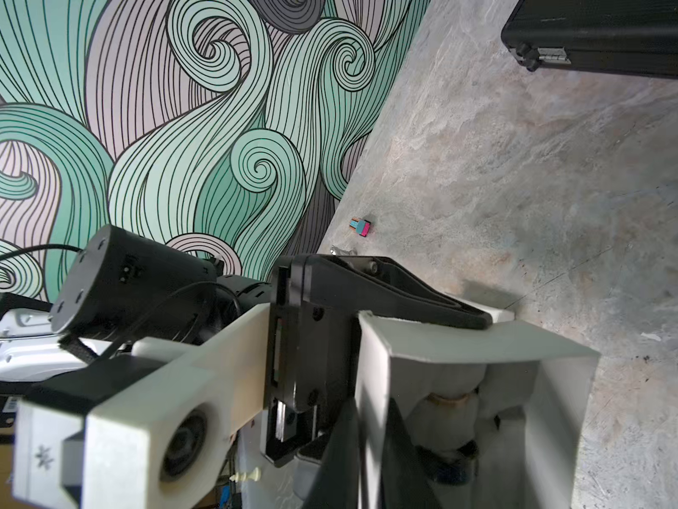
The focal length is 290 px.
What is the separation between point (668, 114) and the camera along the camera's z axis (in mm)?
222

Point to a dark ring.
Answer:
(456, 458)

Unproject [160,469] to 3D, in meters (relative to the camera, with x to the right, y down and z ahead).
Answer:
(-0.048, 0.054, 0.082)

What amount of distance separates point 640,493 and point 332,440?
273 mm

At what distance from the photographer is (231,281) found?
22.1cm

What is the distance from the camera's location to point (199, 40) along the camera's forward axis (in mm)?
543

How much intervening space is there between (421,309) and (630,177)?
0.888ft

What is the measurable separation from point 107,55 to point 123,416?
651 mm

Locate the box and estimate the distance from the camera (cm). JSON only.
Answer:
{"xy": [374, 374], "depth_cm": 8.9}

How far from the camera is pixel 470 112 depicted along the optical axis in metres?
0.41

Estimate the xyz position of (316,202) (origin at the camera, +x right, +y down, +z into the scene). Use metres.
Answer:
(-0.053, -0.128, 0.757)

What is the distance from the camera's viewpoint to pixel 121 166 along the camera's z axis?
0.58 metres

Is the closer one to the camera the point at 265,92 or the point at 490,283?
the point at 490,283

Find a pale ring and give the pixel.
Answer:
(448,401)

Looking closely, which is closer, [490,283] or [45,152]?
[490,283]

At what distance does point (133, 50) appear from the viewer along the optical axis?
51.9 centimetres

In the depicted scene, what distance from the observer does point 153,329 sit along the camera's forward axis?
0.17 meters

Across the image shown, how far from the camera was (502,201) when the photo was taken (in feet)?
1.10

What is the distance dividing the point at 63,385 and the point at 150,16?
0.64m

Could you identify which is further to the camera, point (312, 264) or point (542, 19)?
point (542, 19)
